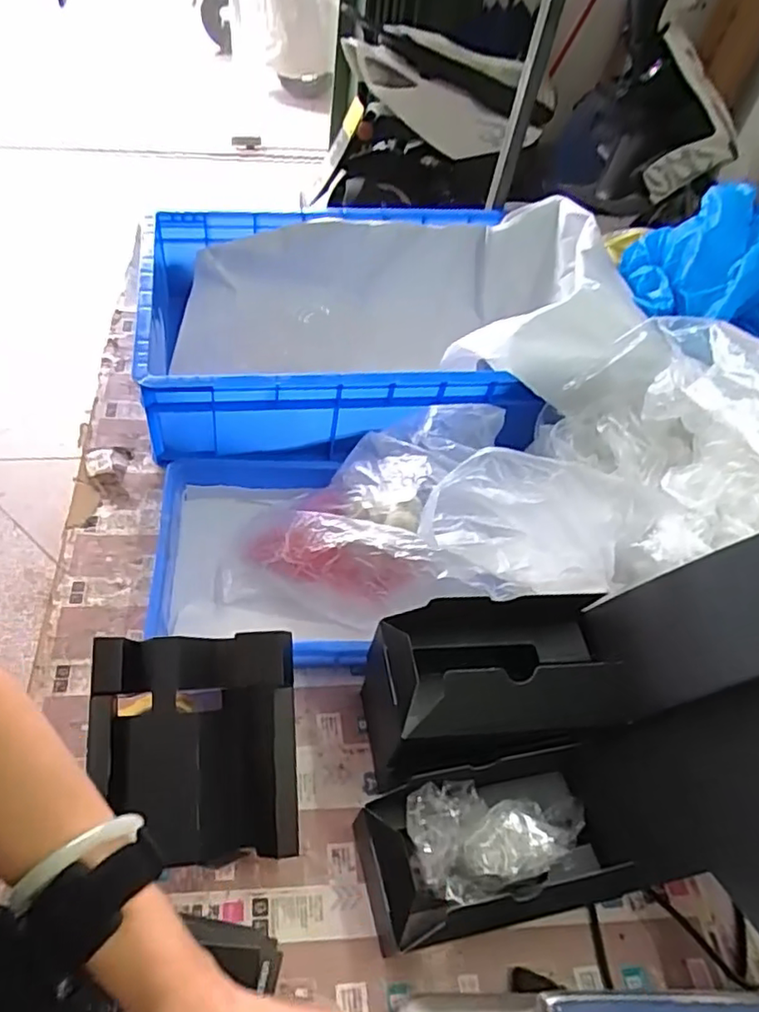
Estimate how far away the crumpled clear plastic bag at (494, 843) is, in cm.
45.5
